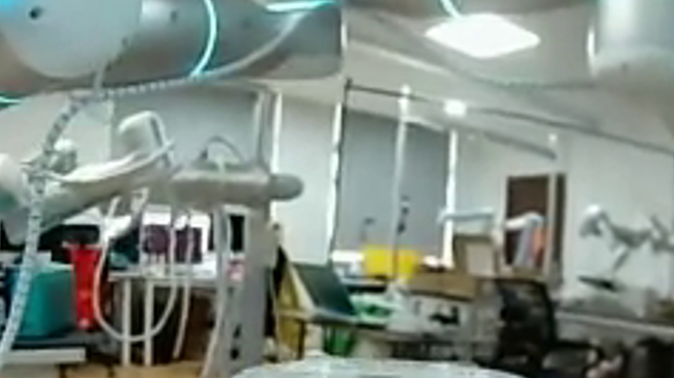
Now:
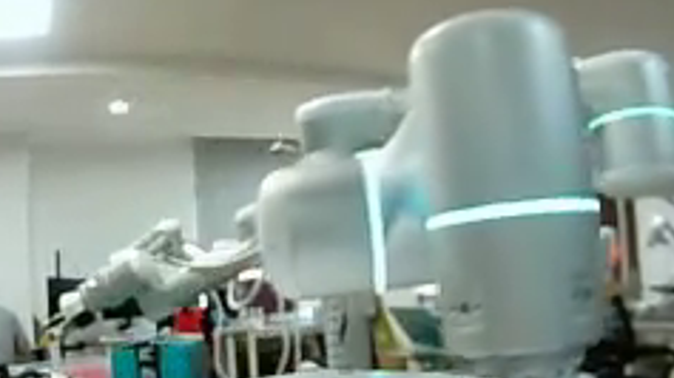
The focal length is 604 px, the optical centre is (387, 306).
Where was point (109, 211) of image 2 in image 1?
[17, 131]
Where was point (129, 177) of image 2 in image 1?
[44, 101]
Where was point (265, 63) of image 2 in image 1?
out of view
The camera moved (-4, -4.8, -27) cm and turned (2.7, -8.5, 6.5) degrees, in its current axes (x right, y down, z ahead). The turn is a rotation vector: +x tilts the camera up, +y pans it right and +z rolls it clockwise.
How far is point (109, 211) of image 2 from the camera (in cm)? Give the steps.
Same point in image 1: (17, 131)
Lens distortion: too large to triangulate
Estimated depth: about 448.7 cm
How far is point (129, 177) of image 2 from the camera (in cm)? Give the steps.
Same point in image 1: (44, 101)
Lens distortion: too large to triangulate
Estimated depth: about 458.2 cm
